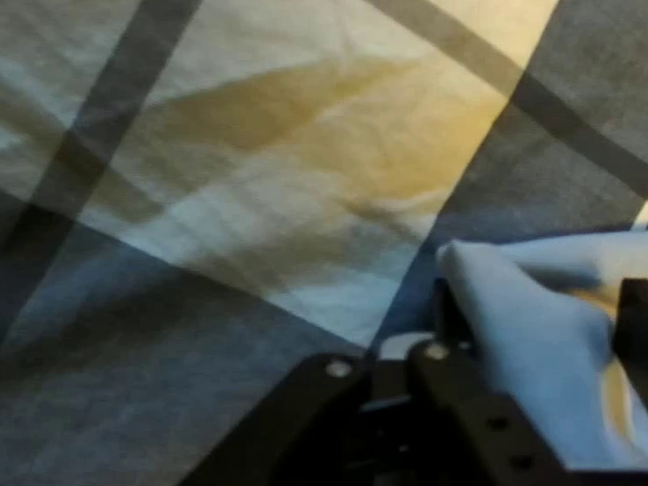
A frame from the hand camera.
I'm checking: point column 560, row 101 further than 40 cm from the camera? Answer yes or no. no
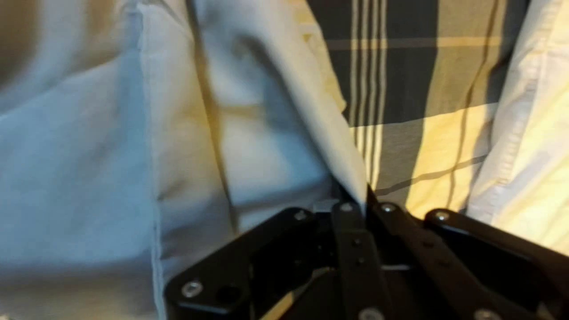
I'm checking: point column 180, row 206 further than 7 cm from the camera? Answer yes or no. yes
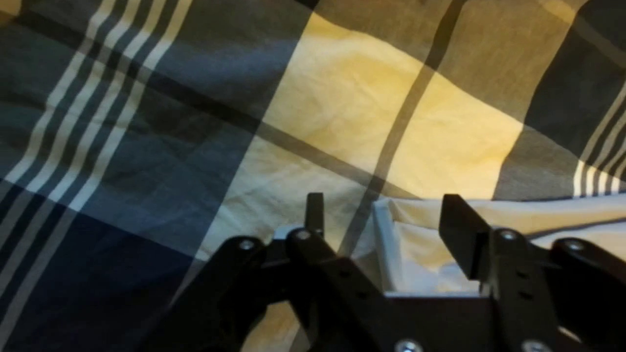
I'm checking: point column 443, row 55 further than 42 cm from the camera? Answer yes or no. no
